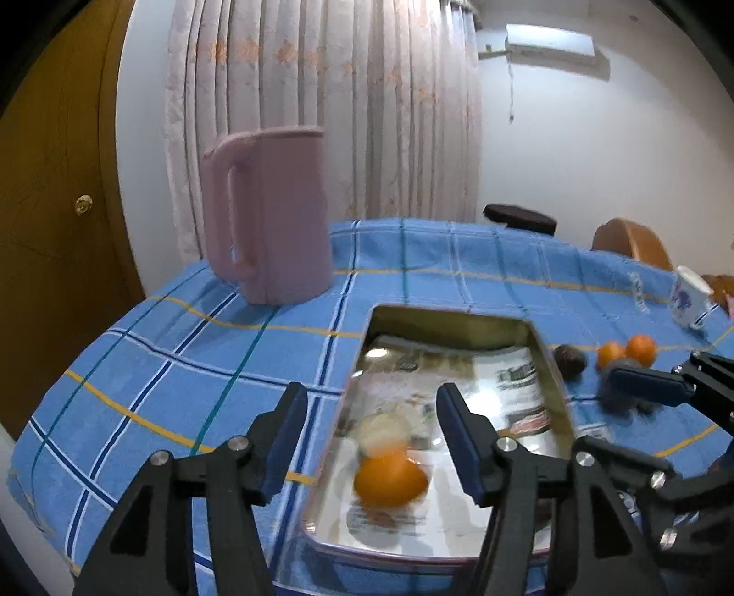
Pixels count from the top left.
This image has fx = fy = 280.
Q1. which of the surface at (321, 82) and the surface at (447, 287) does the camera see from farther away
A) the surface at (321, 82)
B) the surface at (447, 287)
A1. A) the surface at (321, 82)

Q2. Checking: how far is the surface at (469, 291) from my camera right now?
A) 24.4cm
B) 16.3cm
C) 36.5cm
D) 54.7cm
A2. C) 36.5cm

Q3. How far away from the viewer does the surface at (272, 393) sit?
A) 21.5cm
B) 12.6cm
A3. A) 21.5cm

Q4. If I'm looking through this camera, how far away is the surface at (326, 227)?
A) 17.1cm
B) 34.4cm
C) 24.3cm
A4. B) 34.4cm

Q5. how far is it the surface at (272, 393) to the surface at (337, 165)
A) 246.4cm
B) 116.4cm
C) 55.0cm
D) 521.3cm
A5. B) 116.4cm

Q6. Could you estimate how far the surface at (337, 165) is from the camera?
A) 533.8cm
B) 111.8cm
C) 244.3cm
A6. B) 111.8cm

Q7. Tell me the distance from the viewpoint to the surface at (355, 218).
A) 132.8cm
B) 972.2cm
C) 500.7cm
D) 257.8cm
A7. A) 132.8cm

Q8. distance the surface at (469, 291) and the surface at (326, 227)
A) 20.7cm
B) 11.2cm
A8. A) 20.7cm

